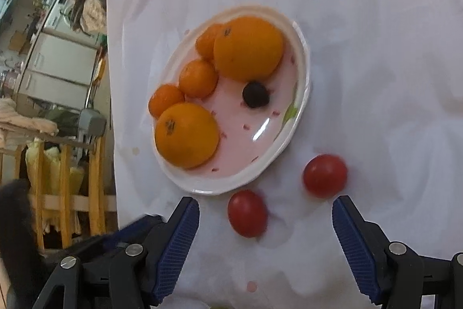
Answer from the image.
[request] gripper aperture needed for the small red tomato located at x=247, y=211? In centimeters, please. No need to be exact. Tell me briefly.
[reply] Maybe 3 cm.
